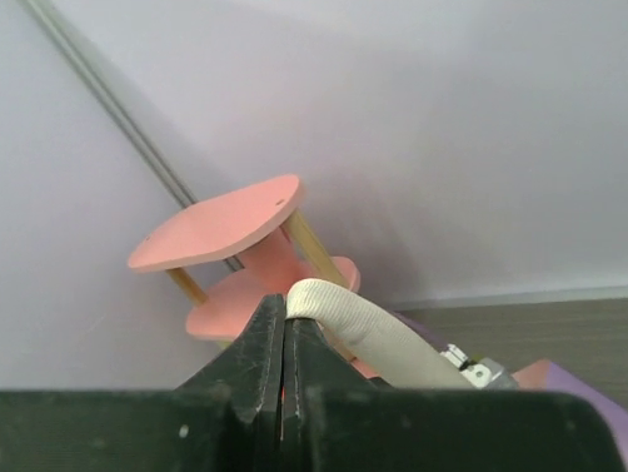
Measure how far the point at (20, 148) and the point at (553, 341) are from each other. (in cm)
~91 cm
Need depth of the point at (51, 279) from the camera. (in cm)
~84 cm
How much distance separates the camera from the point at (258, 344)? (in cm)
~10 cm
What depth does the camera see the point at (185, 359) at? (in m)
~1.01 m
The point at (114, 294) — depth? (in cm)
~92 cm
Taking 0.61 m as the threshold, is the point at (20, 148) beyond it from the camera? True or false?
true
